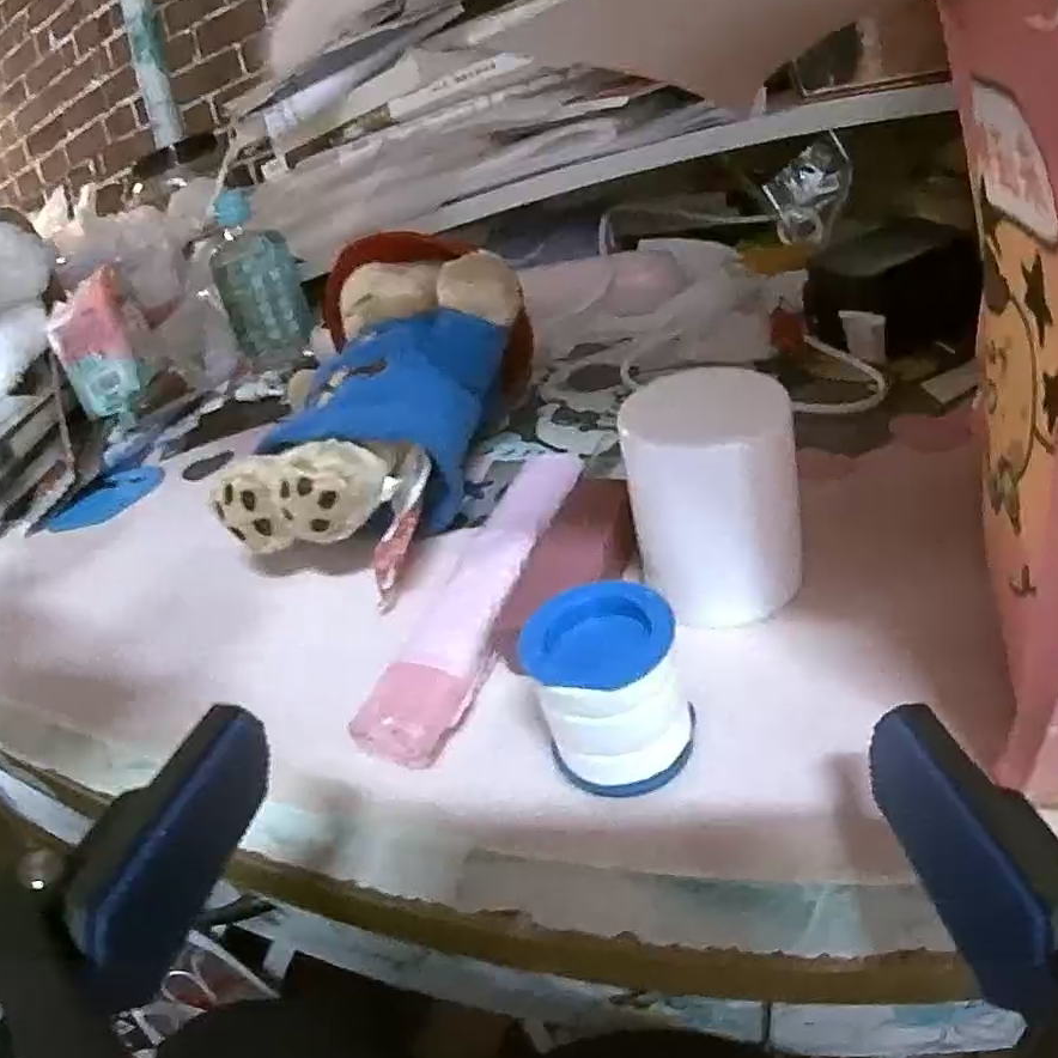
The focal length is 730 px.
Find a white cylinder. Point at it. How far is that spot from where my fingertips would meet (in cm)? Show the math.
Where the fingertips would meet: at (574, 699), depth: about 12.9 cm
White cylinder: at (707, 435), depth: about 15.0 cm
Ahead = object depth - fingertip depth = 15.0 - 12.9 = 2.1 cm
Right of the fingertips: about 2.8 cm
Down from the fingertips: about -5.0 cm
Total distance = sqrt(ahead^2 + right^2 + down^2) = sqrt(2.1^2 + 2.8^2 + (-5.0)^2) = 6.1 cm
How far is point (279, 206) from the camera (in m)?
0.408
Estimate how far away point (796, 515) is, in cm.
16.7
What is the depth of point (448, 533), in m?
0.231
